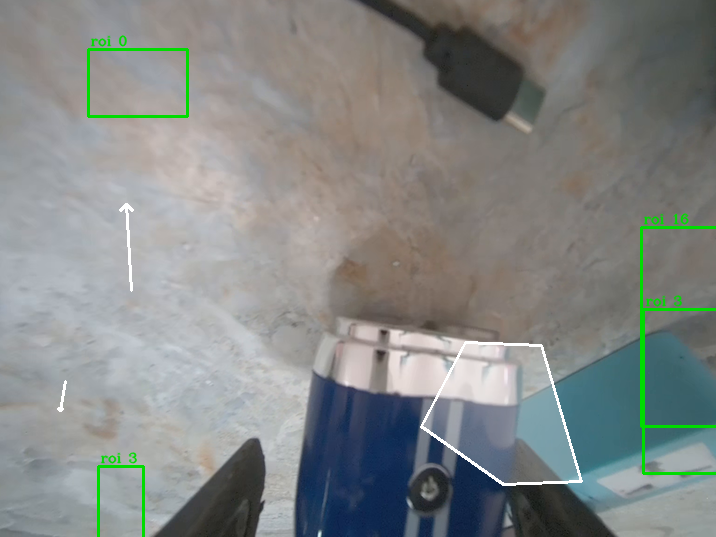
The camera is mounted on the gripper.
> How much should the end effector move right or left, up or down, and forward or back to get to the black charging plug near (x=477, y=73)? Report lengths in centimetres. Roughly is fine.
2 cm right, 9 cm up and 0 cm forward, gripper frame.
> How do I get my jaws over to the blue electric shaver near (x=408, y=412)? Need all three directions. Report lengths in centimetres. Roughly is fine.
1 cm right, 3 cm up and 1 cm back, relative to the hand.
